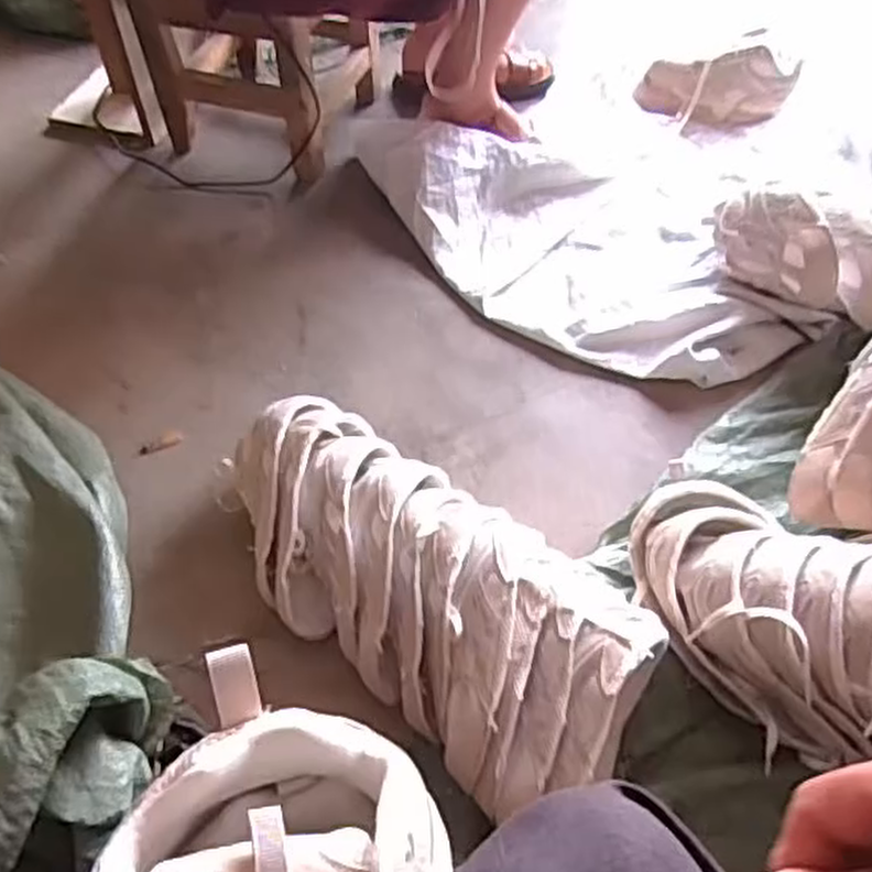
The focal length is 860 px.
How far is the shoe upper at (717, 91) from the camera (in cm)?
139.0
